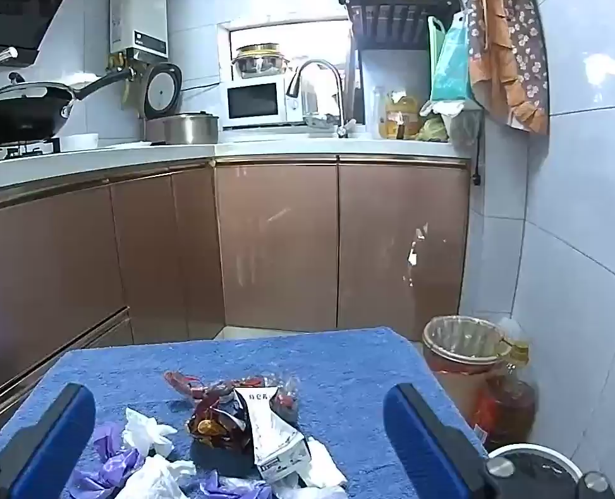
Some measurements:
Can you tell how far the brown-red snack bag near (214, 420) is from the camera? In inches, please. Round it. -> 13 in, roughly.
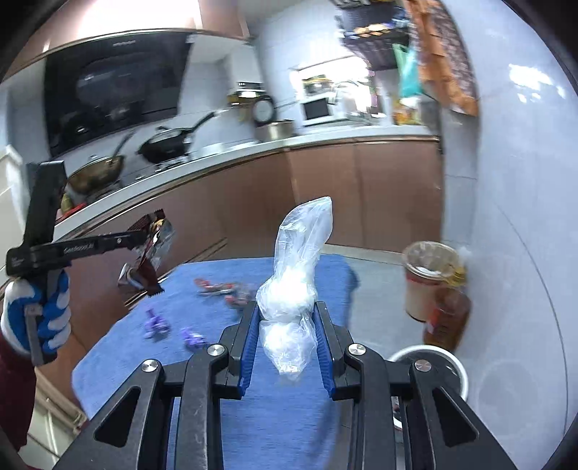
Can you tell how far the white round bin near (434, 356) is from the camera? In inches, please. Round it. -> 18 in, roughly.
